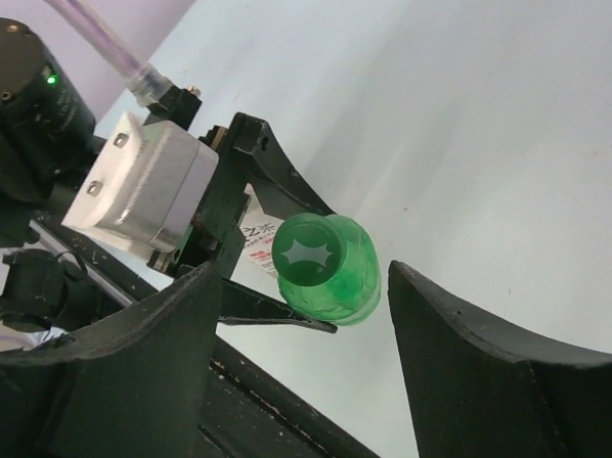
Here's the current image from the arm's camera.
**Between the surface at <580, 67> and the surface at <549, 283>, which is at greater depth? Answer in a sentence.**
I think the surface at <580, 67>.

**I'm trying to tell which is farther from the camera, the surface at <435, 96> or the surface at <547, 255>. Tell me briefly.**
Looks like the surface at <435, 96>.

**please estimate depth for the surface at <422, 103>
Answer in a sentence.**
Its depth is about 53.3cm.

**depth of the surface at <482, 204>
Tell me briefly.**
Roughly 45.6cm.

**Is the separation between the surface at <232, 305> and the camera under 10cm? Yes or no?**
No

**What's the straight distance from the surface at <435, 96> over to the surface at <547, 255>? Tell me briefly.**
Somewhere around 24.8cm.

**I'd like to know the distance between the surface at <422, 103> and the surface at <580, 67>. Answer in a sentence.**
They're about 19.0cm apart.

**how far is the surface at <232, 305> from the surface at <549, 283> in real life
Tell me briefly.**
Roughly 34.5cm.

